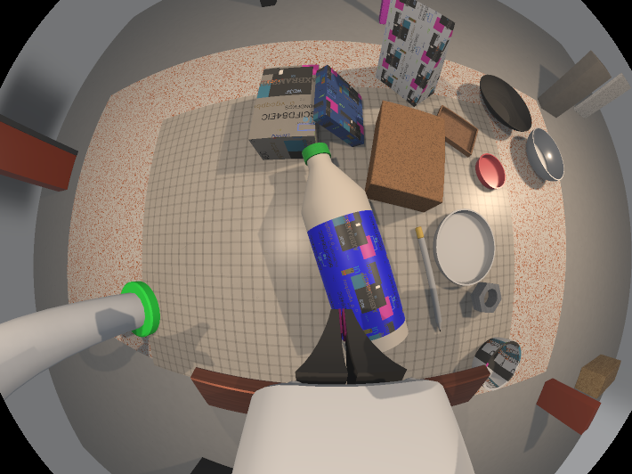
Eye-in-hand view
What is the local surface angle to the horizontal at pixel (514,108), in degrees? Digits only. 41
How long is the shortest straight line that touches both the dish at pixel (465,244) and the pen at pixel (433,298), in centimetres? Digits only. 0.7
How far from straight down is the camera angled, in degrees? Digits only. 7
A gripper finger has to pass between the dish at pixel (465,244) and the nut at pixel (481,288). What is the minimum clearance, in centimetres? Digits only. 0.7
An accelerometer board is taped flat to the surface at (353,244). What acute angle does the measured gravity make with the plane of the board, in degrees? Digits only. 86
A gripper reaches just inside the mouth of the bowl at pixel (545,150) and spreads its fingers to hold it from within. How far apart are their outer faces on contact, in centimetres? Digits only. 9.7
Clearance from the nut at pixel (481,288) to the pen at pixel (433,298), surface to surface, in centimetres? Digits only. 5.3
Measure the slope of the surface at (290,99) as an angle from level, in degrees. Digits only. 0
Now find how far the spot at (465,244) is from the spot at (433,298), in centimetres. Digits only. 8.3
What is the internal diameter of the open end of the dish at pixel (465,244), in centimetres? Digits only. 9.3
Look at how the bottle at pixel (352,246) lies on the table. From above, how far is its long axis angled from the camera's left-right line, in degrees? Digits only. 72
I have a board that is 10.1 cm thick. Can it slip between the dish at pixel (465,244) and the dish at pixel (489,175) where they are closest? no
